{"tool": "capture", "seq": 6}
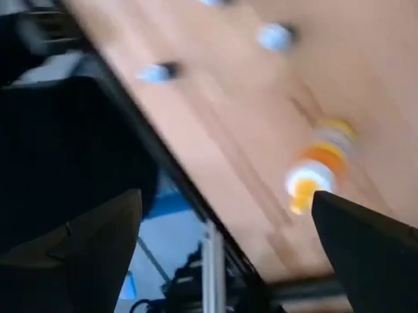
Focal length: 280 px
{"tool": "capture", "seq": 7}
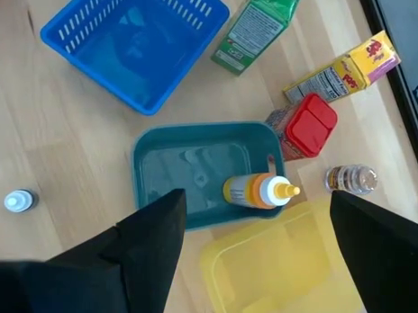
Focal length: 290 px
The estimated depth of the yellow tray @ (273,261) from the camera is 36.0 centimeters.
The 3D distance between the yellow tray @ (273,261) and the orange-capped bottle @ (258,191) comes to 13.7 centimeters.
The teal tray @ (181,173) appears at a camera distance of 33.3 centimeters.
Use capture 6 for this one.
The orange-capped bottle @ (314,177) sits 17.7 centimeters from the camera.
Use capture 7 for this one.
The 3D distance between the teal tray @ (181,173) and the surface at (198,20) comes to 18.0 centimeters.
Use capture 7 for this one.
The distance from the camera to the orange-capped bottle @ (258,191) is 27.2 centimeters.
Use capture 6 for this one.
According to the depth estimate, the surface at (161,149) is 37.6 centimeters from the camera.
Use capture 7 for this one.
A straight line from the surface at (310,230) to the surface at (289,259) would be 4.9 centimeters long.
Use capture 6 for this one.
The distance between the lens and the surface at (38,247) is 6.1 centimeters.
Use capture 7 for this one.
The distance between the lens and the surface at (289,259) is 36.8 centimeters.
